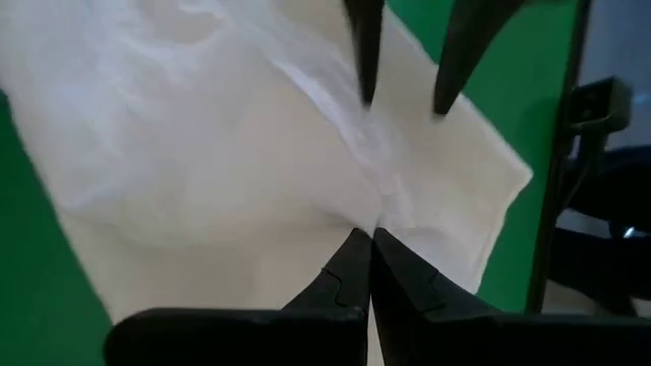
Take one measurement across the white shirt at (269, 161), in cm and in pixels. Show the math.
Physical span ≈ 41.5 cm
Edge pixels: (32, 161), (523, 161)
Span in pixels = 523 - 32 = 491 px
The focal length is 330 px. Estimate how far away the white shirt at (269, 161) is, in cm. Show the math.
Distance = focal length · physical span / span in pixels = 330 · 41.5 / 491 = 27.9 cm
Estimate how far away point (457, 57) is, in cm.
19.0
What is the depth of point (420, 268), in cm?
7.4
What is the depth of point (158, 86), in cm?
24.3
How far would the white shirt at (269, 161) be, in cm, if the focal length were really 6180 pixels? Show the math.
Distance = focal length · physical span / span in pixels = 6180 · 41.5 / 491 = 522.3 cm
